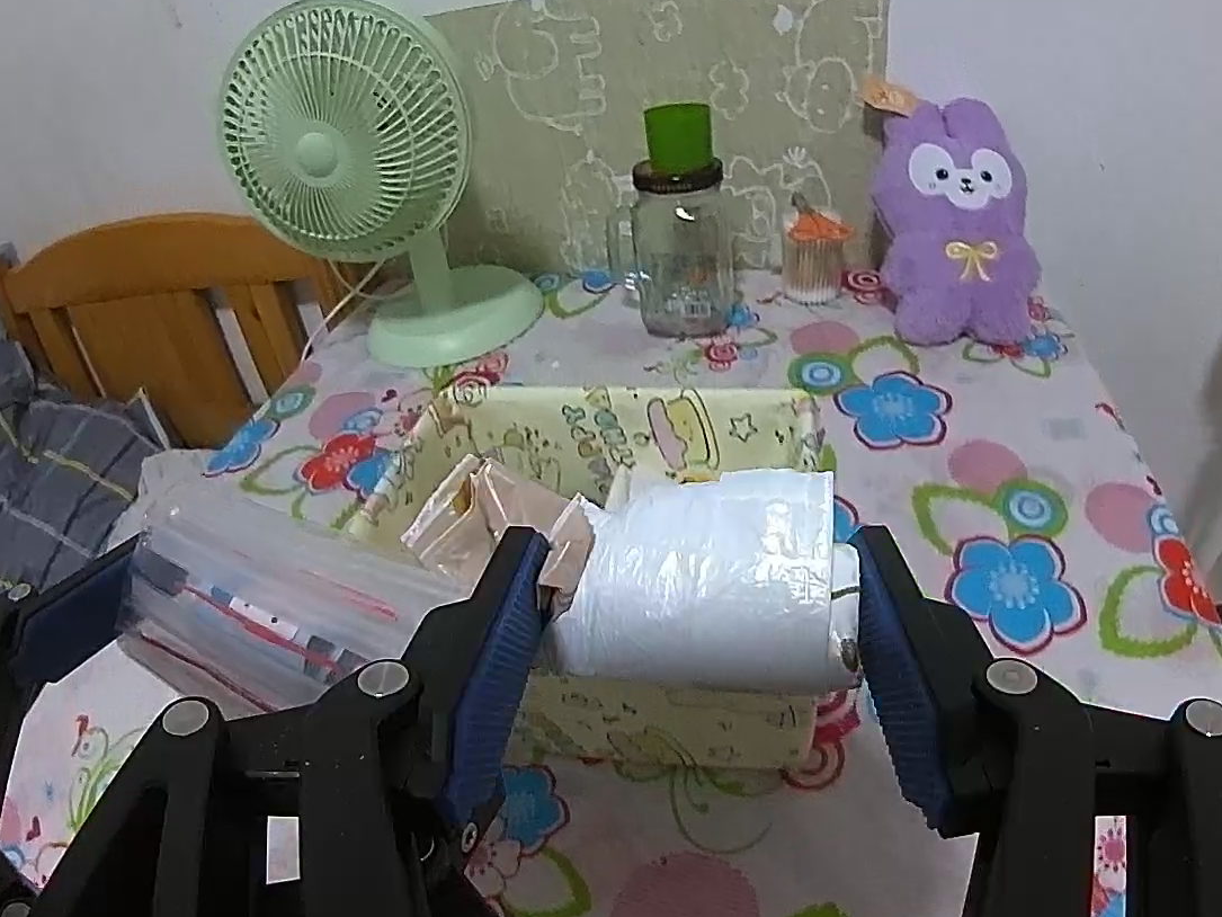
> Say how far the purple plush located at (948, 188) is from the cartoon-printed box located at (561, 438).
approx. 14.7 inches
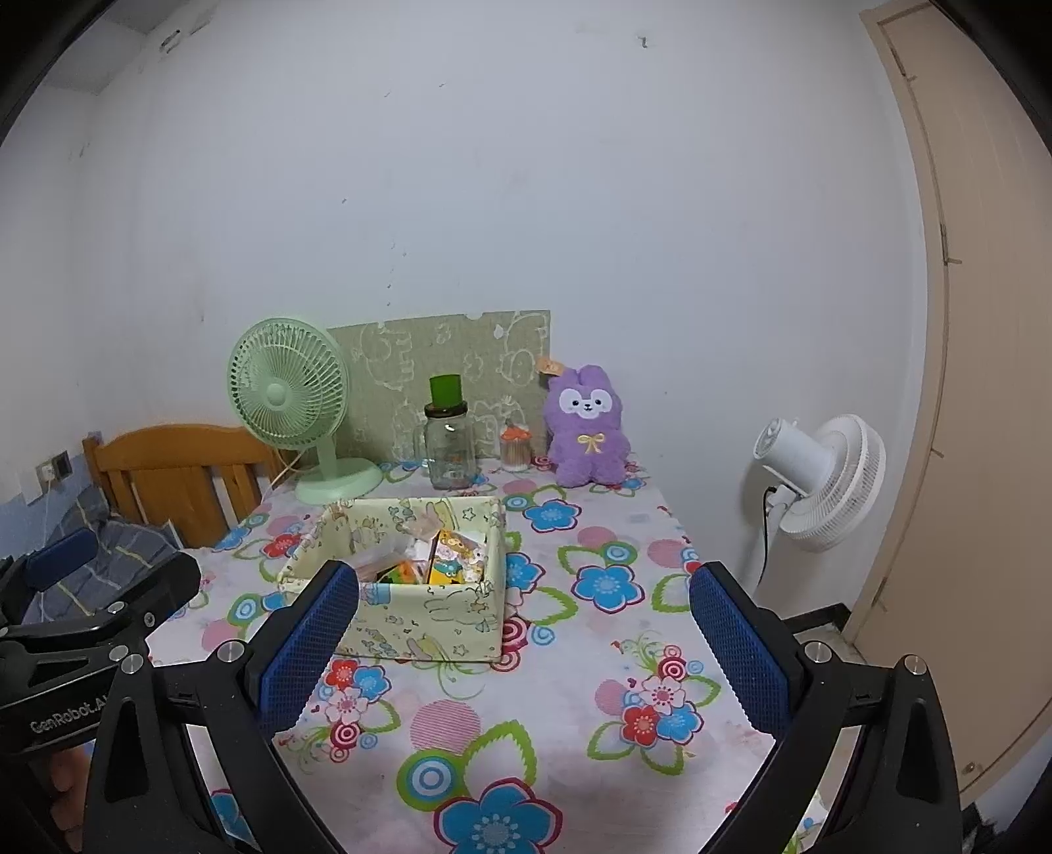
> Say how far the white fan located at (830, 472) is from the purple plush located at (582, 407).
approx. 19.6 inches
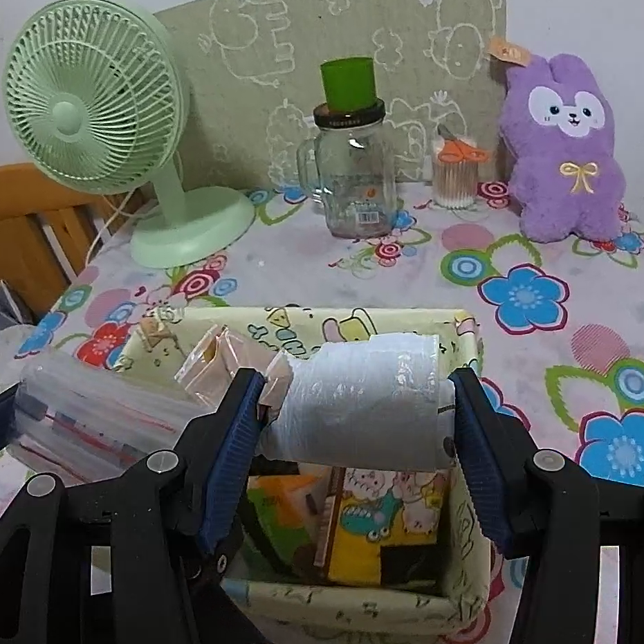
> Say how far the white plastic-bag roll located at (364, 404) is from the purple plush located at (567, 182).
approx. 14.8 inches
